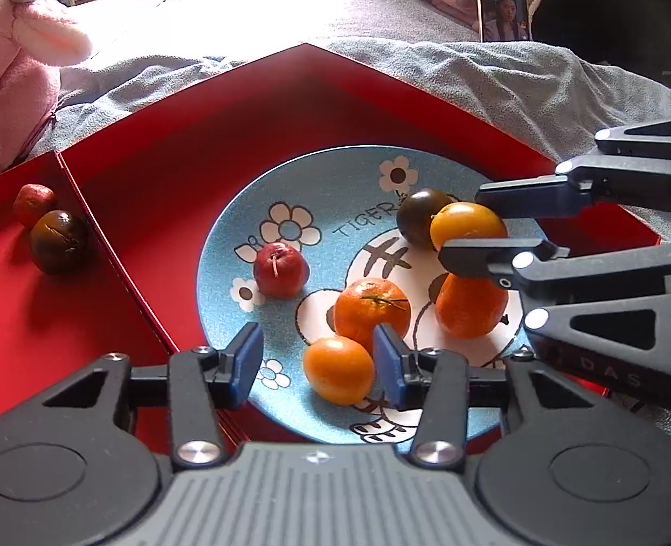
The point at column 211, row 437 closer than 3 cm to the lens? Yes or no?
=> no
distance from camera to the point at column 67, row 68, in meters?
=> approximately 0.370 m
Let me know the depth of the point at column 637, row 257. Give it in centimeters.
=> approximately 9.7 cm
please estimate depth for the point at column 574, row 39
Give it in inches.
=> approximately 21.7 in
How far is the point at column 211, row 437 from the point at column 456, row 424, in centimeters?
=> approximately 4.5 cm
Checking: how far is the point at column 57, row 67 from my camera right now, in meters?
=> approximately 0.348 m
